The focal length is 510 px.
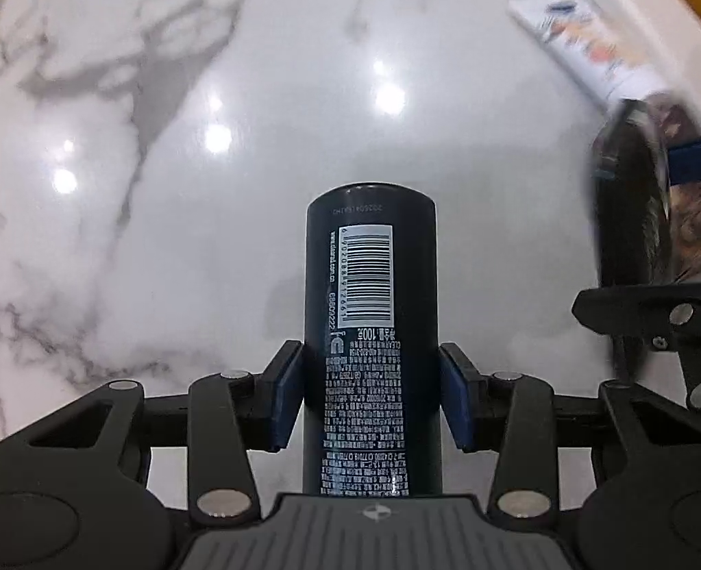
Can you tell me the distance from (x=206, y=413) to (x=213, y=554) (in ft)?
0.126

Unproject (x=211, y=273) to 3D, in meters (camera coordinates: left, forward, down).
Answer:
(0.064, 0.232, -0.005)

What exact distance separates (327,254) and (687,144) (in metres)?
0.139

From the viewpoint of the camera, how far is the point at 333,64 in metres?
0.268

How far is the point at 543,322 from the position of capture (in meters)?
0.214

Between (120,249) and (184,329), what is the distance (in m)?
0.056

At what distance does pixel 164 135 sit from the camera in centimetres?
26.0

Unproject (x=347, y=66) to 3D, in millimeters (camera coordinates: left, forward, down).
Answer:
(2, 267, -121)

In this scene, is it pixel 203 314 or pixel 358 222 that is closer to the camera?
pixel 358 222

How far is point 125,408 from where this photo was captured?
0.086m

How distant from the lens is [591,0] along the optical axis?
269 millimetres

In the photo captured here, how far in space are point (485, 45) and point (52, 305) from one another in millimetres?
279

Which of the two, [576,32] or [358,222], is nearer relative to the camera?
[358,222]

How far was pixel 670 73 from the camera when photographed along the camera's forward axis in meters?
0.225

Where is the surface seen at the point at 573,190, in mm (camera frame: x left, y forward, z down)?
(-110, 234, -45)

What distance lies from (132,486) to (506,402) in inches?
3.01

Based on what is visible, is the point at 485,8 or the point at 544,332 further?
the point at 485,8

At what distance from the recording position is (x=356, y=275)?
0.140 metres

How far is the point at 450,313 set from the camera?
21.9 cm

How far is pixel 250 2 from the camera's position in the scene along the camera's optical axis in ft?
0.959

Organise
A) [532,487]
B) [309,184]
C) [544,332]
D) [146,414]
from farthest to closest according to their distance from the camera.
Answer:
[309,184]
[544,332]
[146,414]
[532,487]

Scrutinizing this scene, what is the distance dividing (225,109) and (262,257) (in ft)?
0.302

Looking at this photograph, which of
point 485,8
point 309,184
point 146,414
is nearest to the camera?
point 146,414
